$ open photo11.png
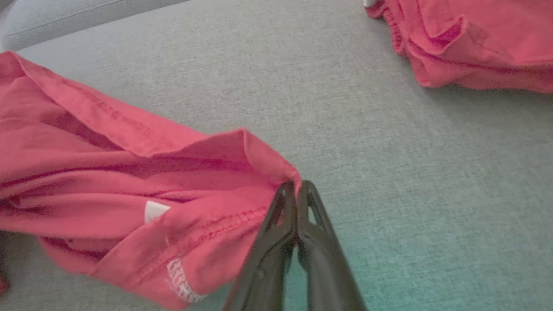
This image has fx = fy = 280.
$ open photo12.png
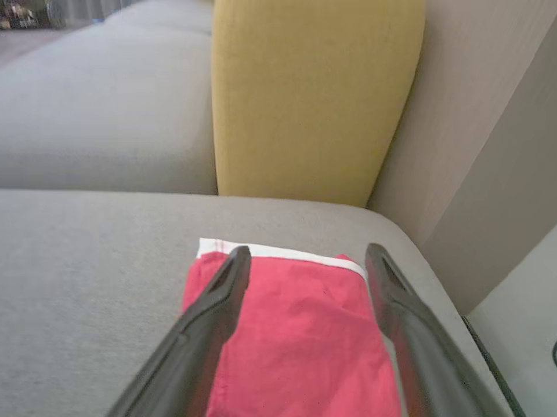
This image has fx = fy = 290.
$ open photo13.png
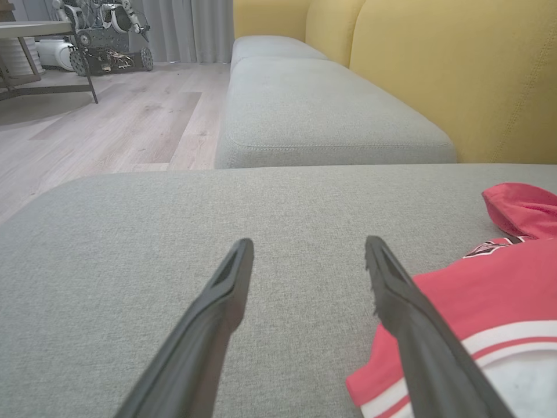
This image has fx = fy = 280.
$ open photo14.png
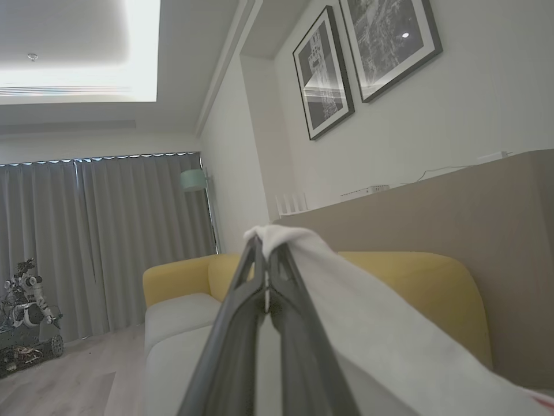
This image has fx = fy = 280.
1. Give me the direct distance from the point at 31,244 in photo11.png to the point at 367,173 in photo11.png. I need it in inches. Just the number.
8.1
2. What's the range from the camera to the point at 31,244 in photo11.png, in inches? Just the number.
6.6
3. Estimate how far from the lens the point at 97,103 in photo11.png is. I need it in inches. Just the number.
6.6
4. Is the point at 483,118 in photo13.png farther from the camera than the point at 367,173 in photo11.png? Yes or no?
Yes.
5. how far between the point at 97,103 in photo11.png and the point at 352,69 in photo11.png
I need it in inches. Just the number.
6.6
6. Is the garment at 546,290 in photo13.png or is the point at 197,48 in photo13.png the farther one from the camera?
point at 197,48 in photo13.png
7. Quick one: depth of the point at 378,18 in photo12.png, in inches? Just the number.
15.2
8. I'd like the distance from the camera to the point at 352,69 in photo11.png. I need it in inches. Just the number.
8.1
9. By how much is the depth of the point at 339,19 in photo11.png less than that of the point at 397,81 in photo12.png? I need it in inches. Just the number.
7.3
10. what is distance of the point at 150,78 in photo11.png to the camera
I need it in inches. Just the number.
9.4
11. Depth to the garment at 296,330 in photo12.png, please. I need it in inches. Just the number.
8.0
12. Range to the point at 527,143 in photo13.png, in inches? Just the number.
22.6
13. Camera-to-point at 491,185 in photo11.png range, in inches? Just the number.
5.5
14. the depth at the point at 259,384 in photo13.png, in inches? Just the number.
6.8
